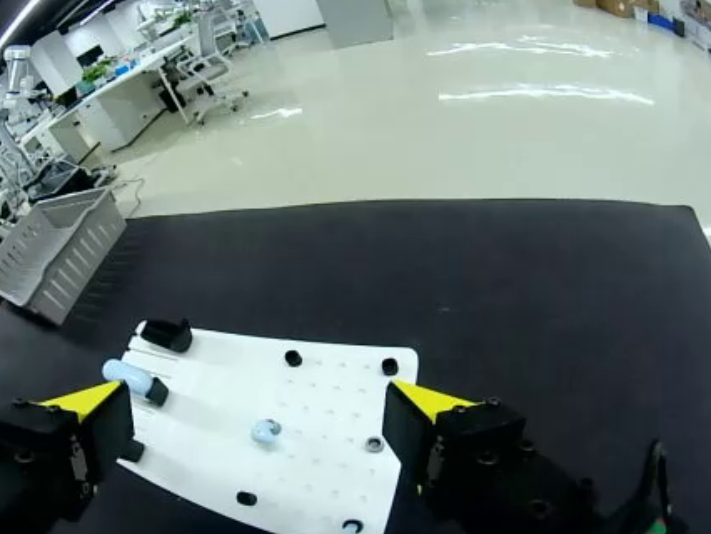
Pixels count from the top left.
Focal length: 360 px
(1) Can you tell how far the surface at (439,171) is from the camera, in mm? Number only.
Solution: 1607
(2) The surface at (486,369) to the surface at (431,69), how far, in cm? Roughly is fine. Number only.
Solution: 279
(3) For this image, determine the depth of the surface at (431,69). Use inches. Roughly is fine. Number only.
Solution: 97
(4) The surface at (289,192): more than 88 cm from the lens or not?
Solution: yes
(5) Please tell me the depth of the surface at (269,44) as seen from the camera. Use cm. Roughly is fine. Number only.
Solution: 431
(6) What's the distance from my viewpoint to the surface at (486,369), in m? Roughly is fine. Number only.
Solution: 0.26
